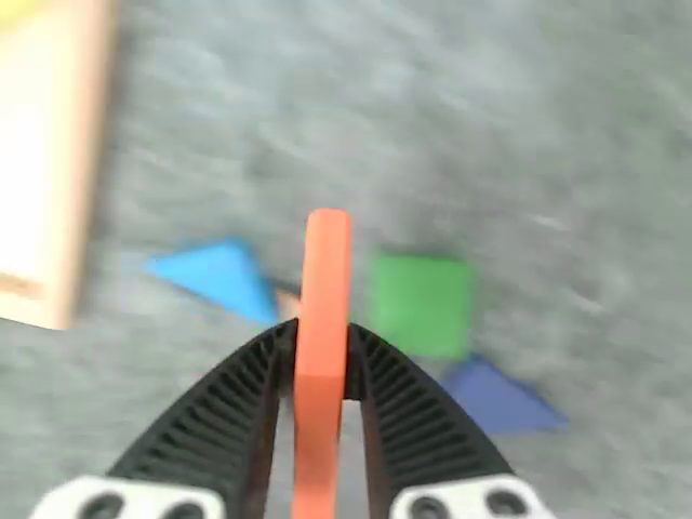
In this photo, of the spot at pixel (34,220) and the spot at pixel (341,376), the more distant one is the spot at pixel (34,220).
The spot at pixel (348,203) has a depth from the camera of 173 mm.
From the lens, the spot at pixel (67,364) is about 184 mm away.
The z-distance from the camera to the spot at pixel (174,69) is 160 mm.
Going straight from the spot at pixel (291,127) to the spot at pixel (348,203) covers 33 mm.
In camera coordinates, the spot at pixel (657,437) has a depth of 203 mm.
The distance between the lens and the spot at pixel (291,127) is 166 mm.
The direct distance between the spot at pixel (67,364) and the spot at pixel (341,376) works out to 130 mm.
